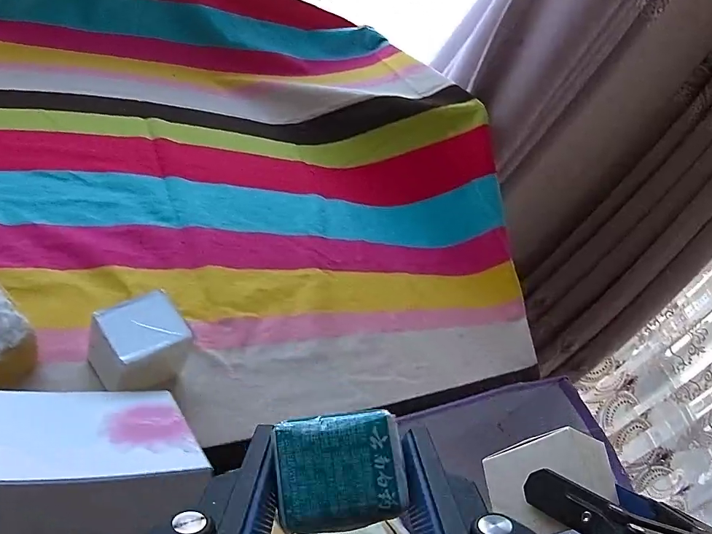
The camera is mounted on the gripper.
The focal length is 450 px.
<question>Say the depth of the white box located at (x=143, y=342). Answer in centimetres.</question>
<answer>19.8</answer>
